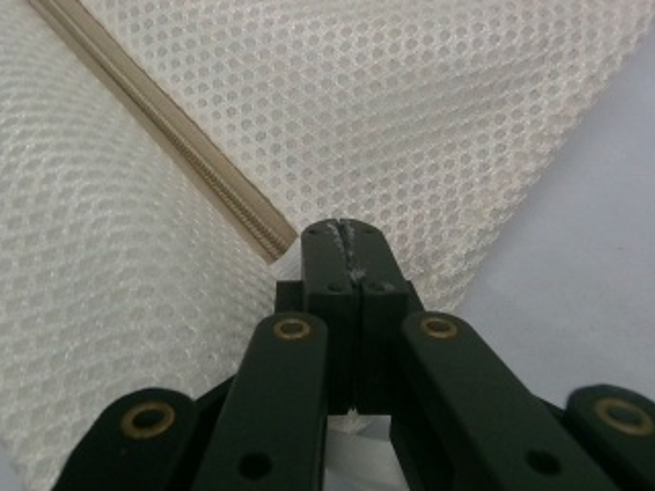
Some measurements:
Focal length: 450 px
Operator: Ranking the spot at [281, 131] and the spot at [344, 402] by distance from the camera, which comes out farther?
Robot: That would be the spot at [281, 131].
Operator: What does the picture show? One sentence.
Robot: A black robot gripper is positioned over white mesh fabric with a tan zipper, lying on a pale surface.
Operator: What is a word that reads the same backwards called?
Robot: A palindrome
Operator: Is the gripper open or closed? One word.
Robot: Closed
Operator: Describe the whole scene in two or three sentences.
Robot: A white honeycomb-patterned mesh item with a tan zipper running diagonally lies on a plain pale surface. A black two-fingered gripper with brass-coloured rings at its joints reaches in from the bottom, its tips near the end of the zipper.
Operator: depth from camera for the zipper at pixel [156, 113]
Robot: It's roughly 132 mm from the lens.
